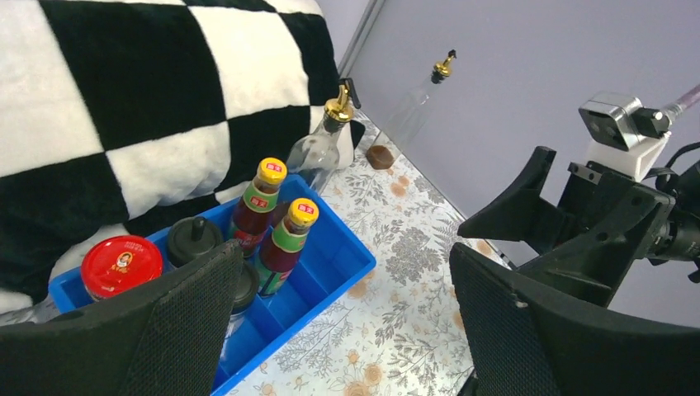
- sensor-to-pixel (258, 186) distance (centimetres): 42.1
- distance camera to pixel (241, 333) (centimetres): 47.2
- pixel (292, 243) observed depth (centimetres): 41.8
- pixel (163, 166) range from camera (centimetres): 42.5
